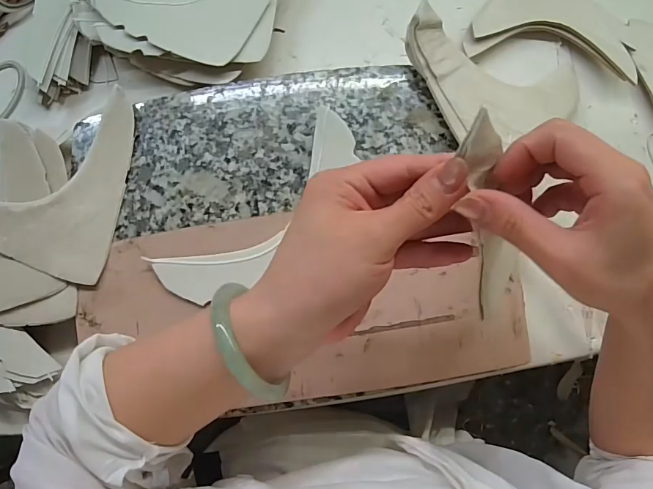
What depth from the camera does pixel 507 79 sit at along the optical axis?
0.383 metres

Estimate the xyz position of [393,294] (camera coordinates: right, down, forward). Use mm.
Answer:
(52, 39, 351)

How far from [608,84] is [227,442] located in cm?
55.7

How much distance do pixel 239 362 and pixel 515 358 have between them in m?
0.242

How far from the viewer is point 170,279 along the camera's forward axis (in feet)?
1.137

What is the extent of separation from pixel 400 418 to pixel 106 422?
1.012ft

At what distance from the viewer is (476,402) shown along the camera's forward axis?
105.2cm

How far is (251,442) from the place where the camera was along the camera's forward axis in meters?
0.375

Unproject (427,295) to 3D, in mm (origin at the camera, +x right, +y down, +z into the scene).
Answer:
(80, 40, 352)

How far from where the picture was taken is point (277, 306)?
214mm

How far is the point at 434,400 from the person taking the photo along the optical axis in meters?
0.438

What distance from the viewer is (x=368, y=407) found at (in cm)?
44.7

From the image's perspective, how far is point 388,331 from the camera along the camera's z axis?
13.61 inches

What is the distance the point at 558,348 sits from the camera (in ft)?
1.195

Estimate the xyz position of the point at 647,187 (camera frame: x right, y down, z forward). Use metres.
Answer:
(0.146, -0.032, 0.172)
